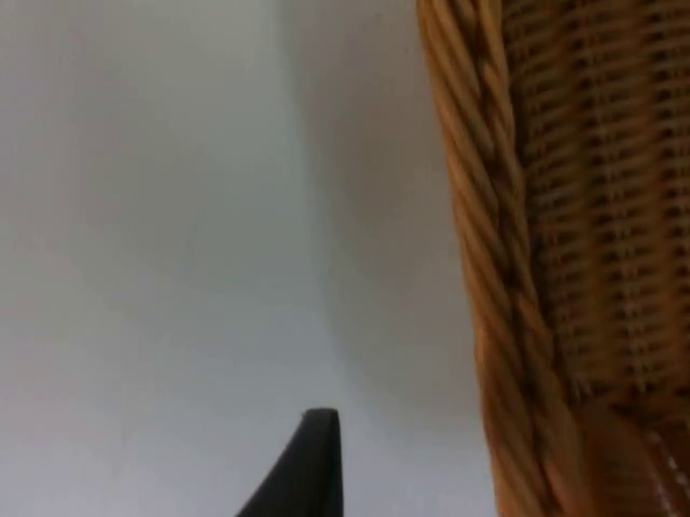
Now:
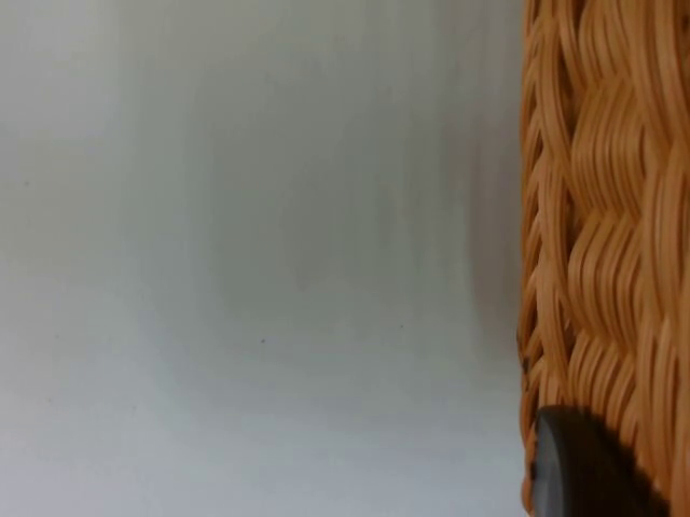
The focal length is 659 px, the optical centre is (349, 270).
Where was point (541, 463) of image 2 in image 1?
on the gripper
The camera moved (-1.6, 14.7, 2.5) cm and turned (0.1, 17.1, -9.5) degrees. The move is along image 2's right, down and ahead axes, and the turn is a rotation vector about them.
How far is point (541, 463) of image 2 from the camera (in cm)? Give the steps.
In image 1: it moves with the camera, so can't triangulate
Depth ≈ 12.0 cm
